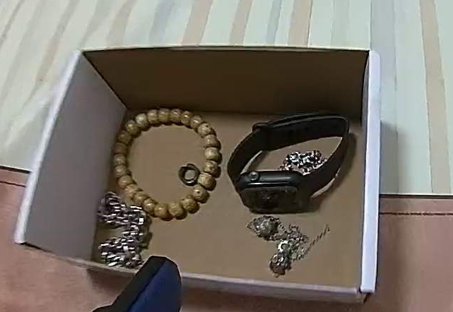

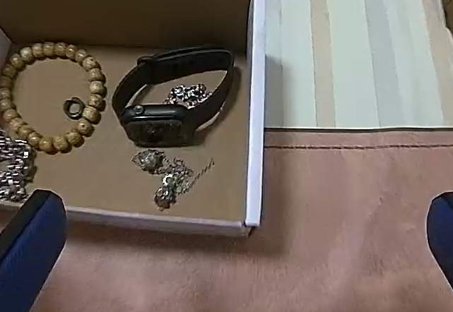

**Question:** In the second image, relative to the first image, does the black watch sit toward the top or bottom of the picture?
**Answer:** Top

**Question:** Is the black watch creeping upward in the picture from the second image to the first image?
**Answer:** No

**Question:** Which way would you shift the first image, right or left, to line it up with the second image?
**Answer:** Left

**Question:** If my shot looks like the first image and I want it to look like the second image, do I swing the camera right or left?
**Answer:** Right

